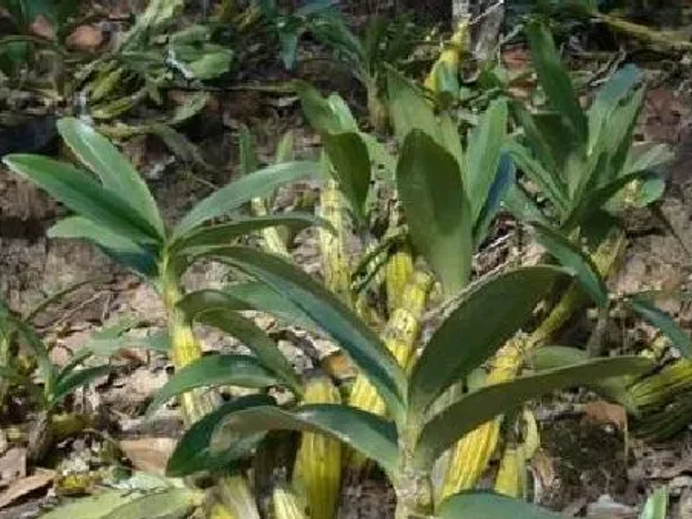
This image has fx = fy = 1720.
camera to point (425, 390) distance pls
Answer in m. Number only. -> 0.868
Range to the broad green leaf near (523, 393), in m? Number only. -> 0.845
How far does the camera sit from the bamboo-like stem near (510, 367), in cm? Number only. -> 113.3
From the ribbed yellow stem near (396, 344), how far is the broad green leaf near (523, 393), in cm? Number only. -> 23.6
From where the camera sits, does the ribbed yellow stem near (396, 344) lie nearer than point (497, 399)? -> No
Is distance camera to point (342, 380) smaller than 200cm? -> Yes
